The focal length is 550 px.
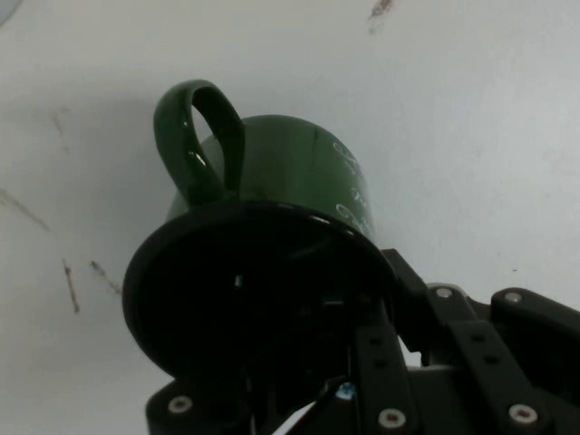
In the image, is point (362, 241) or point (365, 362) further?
point (362, 241)

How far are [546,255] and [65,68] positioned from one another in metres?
0.263

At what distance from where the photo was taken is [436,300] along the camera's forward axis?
0.474 ft

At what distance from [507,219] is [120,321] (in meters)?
0.211

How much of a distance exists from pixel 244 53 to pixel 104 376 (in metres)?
0.191

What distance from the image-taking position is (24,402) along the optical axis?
312 millimetres

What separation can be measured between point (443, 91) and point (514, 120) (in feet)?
0.124

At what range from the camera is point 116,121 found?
283 mm

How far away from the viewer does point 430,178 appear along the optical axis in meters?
0.280

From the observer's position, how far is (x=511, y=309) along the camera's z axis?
0.142 metres

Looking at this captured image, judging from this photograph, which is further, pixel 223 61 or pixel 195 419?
pixel 223 61

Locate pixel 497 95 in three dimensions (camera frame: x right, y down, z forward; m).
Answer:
(0.101, -0.060, 0.272)

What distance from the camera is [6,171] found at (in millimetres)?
290

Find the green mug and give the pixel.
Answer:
(273, 173)

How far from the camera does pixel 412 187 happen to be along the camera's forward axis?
28.1 centimetres

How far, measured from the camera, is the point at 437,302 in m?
0.143

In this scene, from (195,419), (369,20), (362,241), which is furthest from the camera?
(369,20)

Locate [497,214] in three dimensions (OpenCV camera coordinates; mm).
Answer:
(105, -1, 281)
